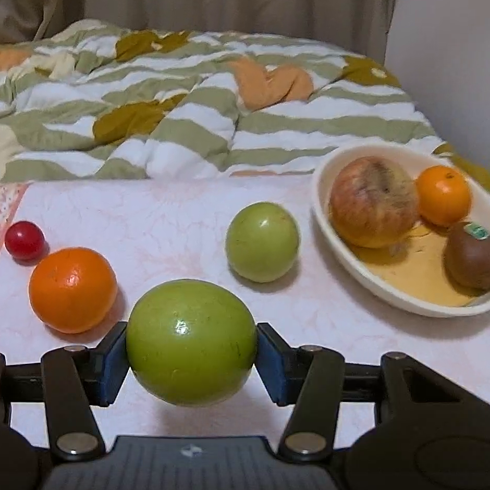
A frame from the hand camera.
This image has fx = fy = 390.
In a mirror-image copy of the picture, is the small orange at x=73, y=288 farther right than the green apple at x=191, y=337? yes
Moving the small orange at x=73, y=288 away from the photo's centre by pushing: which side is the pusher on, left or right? right
